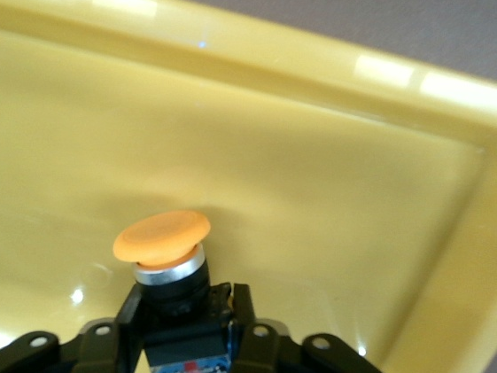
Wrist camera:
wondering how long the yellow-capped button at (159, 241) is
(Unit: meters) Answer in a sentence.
The real-world length of the yellow-capped button at (159, 241) comes to approximately 0.040 meters.
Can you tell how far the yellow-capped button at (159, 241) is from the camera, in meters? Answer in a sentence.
The yellow-capped button at (159, 241) is at a depth of 0.134 meters.
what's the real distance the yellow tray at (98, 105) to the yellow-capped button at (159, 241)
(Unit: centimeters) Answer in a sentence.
The straight-line distance between the yellow tray at (98, 105) and the yellow-capped button at (159, 241) is 6.8 centimeters.
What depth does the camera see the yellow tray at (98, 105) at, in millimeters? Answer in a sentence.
In camera coordinates, the yellow tray at (98, 105) has a depth of 153 millimeters.
